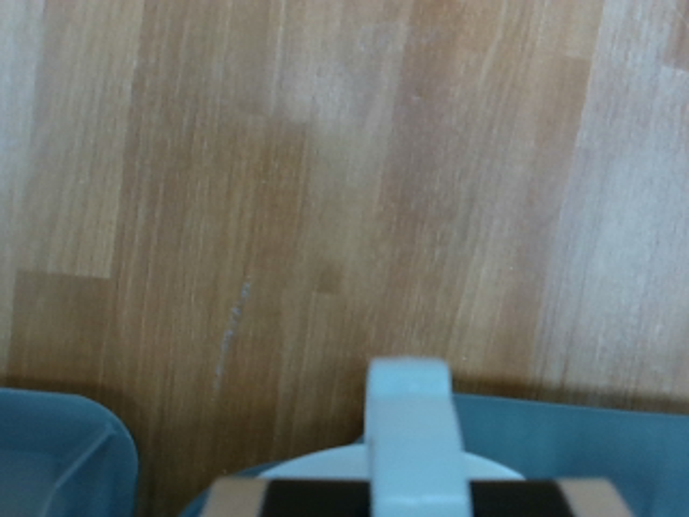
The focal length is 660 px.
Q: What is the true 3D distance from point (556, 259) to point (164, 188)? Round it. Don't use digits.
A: five inches
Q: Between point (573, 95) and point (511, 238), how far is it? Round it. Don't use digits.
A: two inches
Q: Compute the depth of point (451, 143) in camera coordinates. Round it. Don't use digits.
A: nine inches
